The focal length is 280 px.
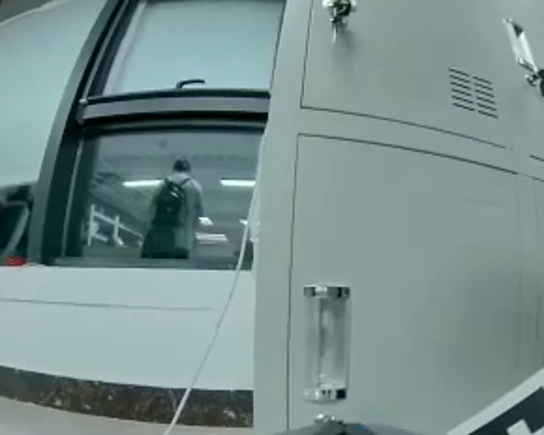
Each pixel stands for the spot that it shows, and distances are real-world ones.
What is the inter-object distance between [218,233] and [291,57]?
85.8 cm

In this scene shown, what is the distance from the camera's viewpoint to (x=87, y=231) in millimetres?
1164

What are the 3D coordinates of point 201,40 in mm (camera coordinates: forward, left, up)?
(1327, 354, 842)

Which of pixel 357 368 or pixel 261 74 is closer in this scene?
pixel 357 368

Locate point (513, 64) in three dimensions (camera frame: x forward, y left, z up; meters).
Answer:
(0.317, -0.333, 0.252)

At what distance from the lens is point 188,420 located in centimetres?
56.4

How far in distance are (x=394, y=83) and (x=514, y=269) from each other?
255mm

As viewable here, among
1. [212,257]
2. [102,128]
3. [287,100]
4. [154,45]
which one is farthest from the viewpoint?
[154,45]

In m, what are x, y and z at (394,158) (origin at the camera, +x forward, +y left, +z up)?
(0.277, -0.122, 0.065)

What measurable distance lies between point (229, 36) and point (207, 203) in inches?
32.34

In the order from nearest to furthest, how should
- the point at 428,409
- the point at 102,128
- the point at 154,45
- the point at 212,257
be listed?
the point at 428,409, the point at 212,257, the point at 102,128, the point at 154,45

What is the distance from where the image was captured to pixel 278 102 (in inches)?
11.72

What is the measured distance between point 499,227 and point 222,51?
1.383 meters

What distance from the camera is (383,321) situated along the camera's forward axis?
23.5cm

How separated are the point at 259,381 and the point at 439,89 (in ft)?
1.242

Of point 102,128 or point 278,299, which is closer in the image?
point 278,299

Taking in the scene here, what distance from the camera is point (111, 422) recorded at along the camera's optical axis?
0.564 m

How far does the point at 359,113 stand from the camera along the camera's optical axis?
0.958ft

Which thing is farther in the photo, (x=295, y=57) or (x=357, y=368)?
(x=295, y=57)

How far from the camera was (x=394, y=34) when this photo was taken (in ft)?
1.063

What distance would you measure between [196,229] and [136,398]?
25.45 inches

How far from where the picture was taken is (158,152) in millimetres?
1214

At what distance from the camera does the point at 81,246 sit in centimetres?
115.1
